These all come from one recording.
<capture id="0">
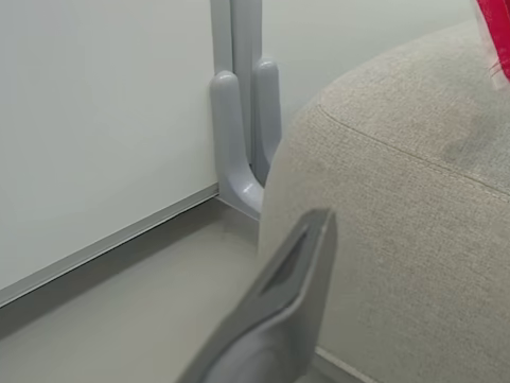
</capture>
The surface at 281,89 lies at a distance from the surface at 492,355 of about 53.1 cm.
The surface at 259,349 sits 8.0 cm from the camera.
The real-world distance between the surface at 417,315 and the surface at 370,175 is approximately 11.0 cm.
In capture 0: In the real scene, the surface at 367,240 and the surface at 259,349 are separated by 31.1 cm, point to point.
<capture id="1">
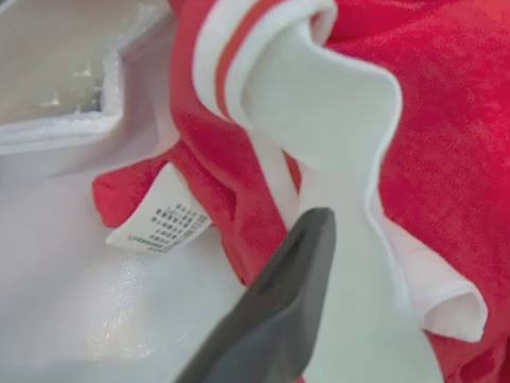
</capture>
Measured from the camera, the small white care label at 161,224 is 20.1 cm away.
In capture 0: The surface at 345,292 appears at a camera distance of 41.3 cm.
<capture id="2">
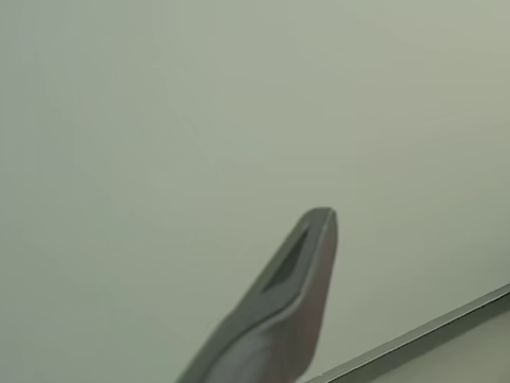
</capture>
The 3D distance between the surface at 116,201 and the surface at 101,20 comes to 17.0 cm.
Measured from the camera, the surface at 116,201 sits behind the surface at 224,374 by 49.6 cm.
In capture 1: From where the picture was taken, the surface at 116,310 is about 21.7 cm away.
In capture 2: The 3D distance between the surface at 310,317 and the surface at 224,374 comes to 2.0 cm.
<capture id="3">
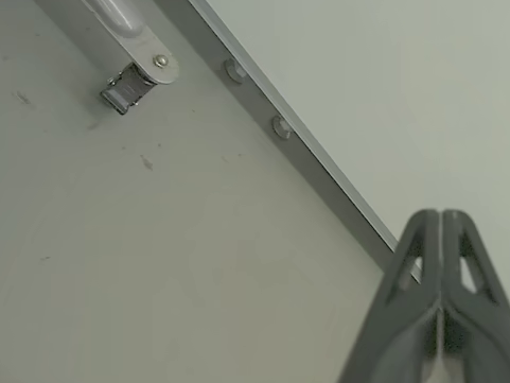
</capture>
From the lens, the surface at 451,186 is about 68.3 cm away.
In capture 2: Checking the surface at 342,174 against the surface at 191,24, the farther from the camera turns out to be the surface at 342,174.
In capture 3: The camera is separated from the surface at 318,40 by 63.6 cm.
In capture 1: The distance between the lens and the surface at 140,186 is 19.0 cm.
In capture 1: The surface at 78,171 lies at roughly 19.2 cm from the camera.
